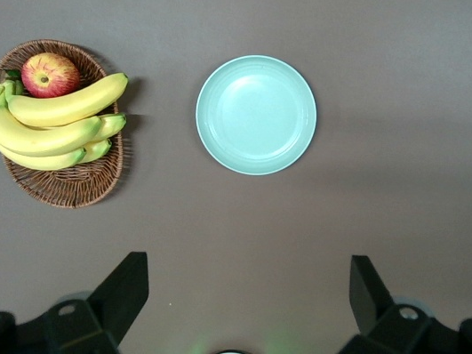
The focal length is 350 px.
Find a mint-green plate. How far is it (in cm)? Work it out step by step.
Pixel: (255, 111)
Opposite edges: (196, 115), (316, 115)
Apparent size = 316 - 196 = 120 px
Real size ≈ 19.8 cm
Depth = focal length · real size / apparent size = 350 · 19.8 / 120 = 57.8 cm
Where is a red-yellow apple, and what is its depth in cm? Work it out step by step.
Pixel: (50, 76)
Opposite edges: (50, 52), (50, 96)
Apparent size = 96 - 52 = 44 px
Real size ≈ 6.4 cm
Depth = focal length · real size / apparent size = 350 · 6.4 / 44 = 50.9 cm
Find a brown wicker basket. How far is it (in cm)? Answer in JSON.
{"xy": [79, 185], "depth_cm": 60.4}
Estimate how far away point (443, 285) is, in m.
0.659
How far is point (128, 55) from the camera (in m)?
0.570
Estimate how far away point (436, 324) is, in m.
0.108
